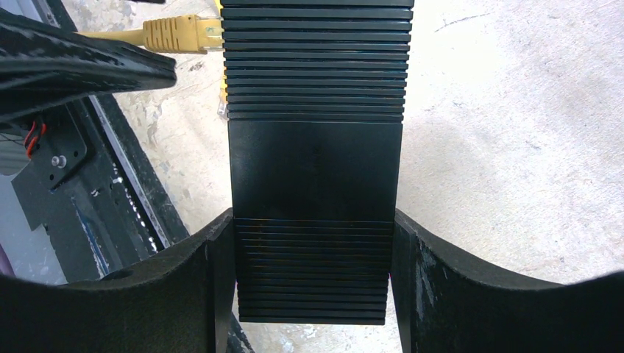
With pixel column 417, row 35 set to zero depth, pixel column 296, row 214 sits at -101 millimetres.
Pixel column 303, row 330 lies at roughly 247 millimetres from the camera.
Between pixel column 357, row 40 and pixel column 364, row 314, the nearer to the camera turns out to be pixel column 357, row 40.
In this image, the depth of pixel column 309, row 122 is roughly 119 millimetres.
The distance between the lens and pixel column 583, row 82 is 197 millimetres.
